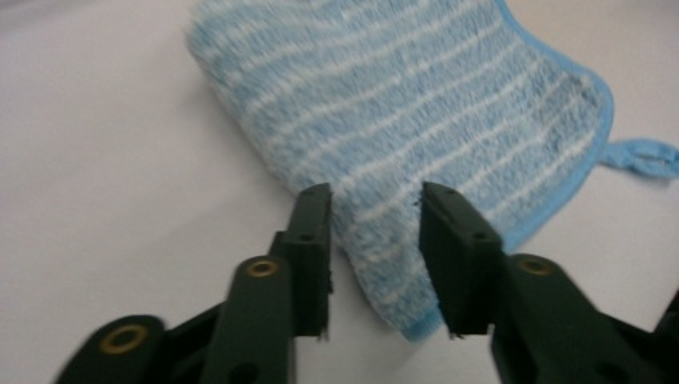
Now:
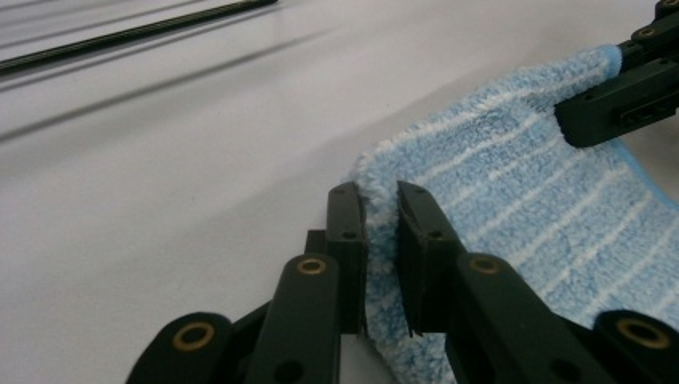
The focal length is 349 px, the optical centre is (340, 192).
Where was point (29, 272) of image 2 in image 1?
out of view
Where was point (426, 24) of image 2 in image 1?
out of view
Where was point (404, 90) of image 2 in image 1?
out of view
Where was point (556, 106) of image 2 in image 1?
out of view
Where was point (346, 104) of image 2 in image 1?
out of view
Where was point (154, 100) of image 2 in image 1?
out of view
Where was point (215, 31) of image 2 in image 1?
out of view
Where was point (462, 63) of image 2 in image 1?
out of view
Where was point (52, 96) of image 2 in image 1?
out of view
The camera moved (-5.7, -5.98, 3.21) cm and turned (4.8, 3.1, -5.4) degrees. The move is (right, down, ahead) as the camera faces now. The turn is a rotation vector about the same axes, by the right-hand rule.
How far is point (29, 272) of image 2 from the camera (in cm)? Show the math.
In image 1: out of view, so can't triangulate
Depth by eye ≈ 9.8 cm
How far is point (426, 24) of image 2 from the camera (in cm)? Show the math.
In image 1: out of view, so can't triangulate
Depth by eye ≈ 19.2 cm
